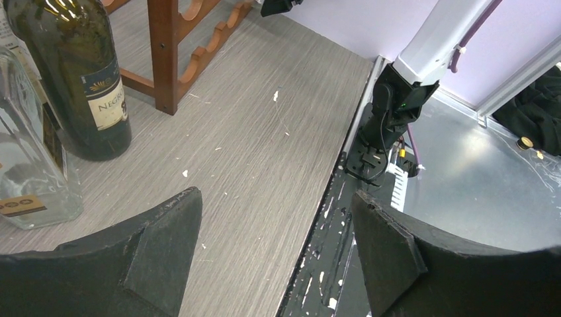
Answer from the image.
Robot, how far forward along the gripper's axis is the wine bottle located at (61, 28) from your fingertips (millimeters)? Approximately 149 millimeters.
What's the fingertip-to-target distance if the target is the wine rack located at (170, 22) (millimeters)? 281 millimeters in a straight line.
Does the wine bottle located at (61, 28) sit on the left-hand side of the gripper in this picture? Yes.
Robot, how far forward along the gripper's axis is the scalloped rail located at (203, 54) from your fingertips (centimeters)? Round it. Close to 38 centimeters.
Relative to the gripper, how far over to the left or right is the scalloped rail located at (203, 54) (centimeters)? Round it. 13 centimeters to the left to line up with the scalloped rail located at (203, 54).
